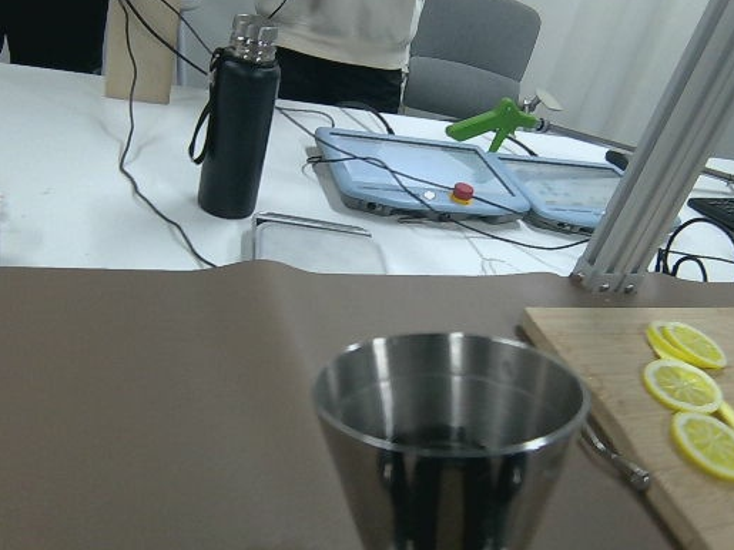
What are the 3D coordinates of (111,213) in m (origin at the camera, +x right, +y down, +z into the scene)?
(-0.284, -0.069, 0.745)

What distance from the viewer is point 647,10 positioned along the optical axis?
7.921 ft

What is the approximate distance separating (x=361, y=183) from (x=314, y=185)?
7.0 centimetres

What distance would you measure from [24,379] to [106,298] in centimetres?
8.7

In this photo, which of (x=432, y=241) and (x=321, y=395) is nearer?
(x=321, y=395)

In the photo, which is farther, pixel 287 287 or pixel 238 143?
pixel 238 143

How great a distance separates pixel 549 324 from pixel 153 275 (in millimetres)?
317

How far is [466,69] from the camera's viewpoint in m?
2.248

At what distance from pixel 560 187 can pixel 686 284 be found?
417 millimetres

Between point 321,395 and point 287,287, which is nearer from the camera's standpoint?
point 321,395

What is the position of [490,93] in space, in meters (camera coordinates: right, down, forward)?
(0.420, -0.617, 2.222)

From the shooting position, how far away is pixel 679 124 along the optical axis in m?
0.556

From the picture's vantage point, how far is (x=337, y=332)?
49.3 cm

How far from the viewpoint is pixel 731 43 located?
519 mm

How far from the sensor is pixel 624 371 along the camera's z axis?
1.702 feet

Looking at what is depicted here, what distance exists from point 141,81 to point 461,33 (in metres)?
1.475

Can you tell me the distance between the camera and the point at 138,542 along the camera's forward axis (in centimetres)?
32.4

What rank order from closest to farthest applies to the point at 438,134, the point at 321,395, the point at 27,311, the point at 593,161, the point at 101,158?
1. the point at 321,395
2. the point at 27,311
3. the point at 101,158
4. the point at 438,134
5. the point at 593,161

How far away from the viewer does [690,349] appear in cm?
55.1

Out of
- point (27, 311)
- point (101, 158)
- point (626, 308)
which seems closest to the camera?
point (27, 311)

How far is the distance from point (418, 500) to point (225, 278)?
0.336m

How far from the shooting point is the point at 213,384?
421 millimetres

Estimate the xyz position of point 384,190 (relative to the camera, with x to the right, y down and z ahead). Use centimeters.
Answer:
(2.3, -11.6, 90.3)
